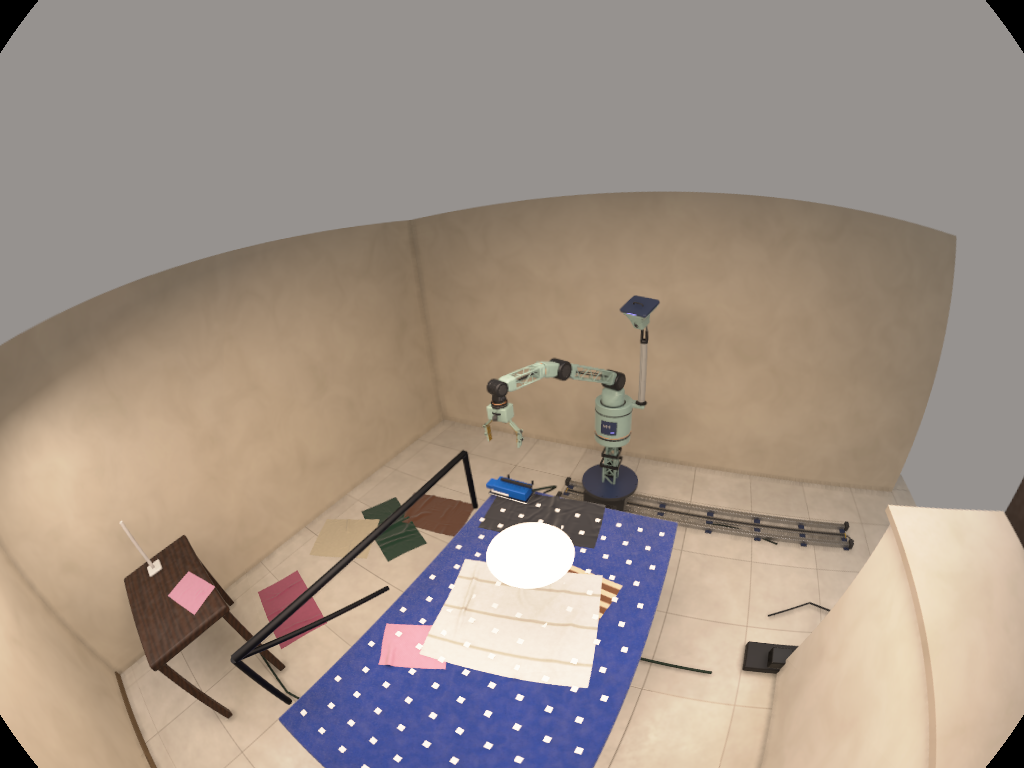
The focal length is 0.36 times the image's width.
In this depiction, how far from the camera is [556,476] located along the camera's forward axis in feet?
11.671

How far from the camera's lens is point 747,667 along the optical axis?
4.631ft

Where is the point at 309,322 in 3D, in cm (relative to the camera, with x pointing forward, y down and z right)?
(294.5, -55.5, -182.9)

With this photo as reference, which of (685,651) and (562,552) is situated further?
(685,651)

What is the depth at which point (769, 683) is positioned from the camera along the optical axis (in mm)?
1287

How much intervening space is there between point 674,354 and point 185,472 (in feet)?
13.853

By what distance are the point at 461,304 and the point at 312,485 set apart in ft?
8.124

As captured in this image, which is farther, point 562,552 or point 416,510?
point 416,510

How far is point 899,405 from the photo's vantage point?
6.628 ft

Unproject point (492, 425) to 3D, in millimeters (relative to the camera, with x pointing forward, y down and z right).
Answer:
(4486, 509, -239)

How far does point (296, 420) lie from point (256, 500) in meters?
0.830

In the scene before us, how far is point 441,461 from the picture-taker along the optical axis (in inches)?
156.61

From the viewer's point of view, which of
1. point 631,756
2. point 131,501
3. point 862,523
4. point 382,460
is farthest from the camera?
point 382,460

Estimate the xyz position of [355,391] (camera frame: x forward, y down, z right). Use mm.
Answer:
(3526, 77, -1599)

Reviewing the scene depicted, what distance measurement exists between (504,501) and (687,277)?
2.284 metres

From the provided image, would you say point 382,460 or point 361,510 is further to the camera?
point 382,460

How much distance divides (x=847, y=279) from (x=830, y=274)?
0.171 meters

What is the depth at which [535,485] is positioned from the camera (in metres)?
3.464

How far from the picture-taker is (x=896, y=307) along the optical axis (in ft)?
5.937

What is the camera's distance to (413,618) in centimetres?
136.6

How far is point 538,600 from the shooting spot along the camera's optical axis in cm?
142.8

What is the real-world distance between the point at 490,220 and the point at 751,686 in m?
4.327

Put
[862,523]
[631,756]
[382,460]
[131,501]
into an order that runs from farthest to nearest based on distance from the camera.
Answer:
1. [382,460]
2. [862,523]
3. [131,501]
4. [631,756]
